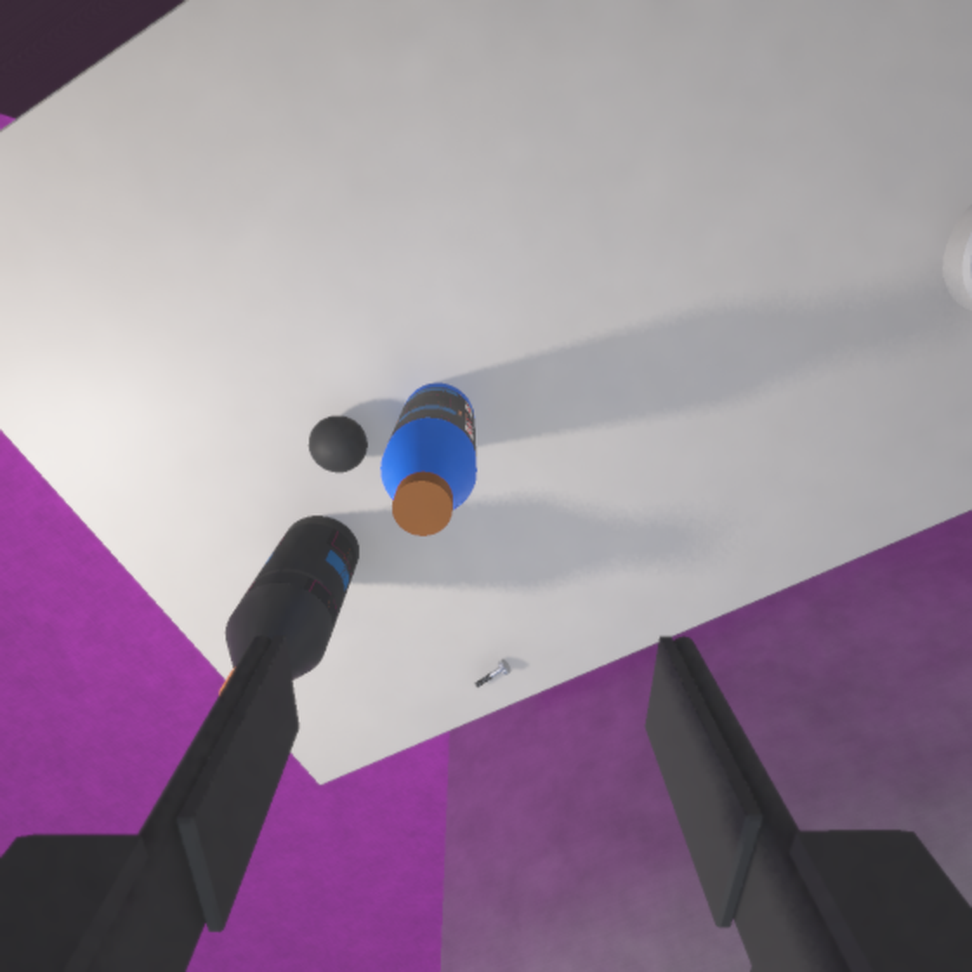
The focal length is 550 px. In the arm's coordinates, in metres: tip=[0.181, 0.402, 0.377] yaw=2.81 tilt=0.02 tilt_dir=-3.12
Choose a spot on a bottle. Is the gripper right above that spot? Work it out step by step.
Bottle: pixel (431, 459)
Where the gripper would land: (468, 373)
Offset right in the image ≈ -0.020 m
Offset up in the image ≈ -0.019 m
Image right, in the arm's axes = (cos(yaw), sin(yaw)) = (cos(2.81), sin(2.81)) = (-0.946, 0.326)
Image up, in the arm's axes = (-sin(yaw), cos(yaw)) = (-0.326, -0.946)
Move = offset right × image right + offset up × image up = -0.020 × (-0.946, 0.326) + (-0.019) × (-0.326, -0.946) = (0.025, 0.011) m
Goal = tip + move = (0.181, 0.402) + (0.025, 0.011) = (0.206, 0.413) m
Distance to move = √(0.025² + 0.011²) = 0.027 m
Lined up (within 0.02 m)? 0.027 ≥ 0.02, so no
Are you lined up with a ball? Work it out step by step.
Ball: pixel (337, 443)
Where the gripper would land: (468, 373)
Offset right in the image ≈ -0.093 m
Offset up in the image ≈ -0.041 m
Image right, in the arm's axes = (cos(yaw), sin(yaw)) = (cos(2.81), sin(2.81)) = (-0.946, 0.326)
Image up, in the arm's axes = (-sin(yaw), cos(yaw)) = (-0.326, -0.946)
Move = offset right × image right + offset up × image up = -0.093 × (-0.946, 0.326) + (-0.041) × (-0.326, -0.946) = (0.101, 0.008) m
Goal = tip + move = (0.181, 0.402) + (0.101, 0.008) = (0.282, 0.410) m
Distance to move = √(0.101² + 0.008²) = 0.101 m
Lined up (within 0.02 m)? 0.101 ≥ 0.02, so no
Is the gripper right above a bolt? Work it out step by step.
Bolt: pixel (495, 672)
Where the gripper would land: (468, 373)
Offset right in the image ≈ 0.025 m
Offset up in the image ≈ -0.275 m
Image right, in the arm's axes = (cos(yaw), sin(yaw)) = (cos(2.81), sin(2.81)) = (-0.946, 0.326)
Image up, in the arm's axes = (-sin(yaw), cos(yaw)) = (-0.326, -0.946)
Move = offset right × image right + offset up × image up = 0.025 × (-0.946, 0.326) + (-0.275) × (-0.326, -0.946) = (0.066, 0.268) m
Goal = tip + move = (0.181, 0.402) + (0.066, 0.268) = (0.247, 0.670) m
Distance to move = √(0.066² + 0.268²) = 0.276 m
Lined up (within 0.02 m)? 0.276 ≥ 0.02, so no
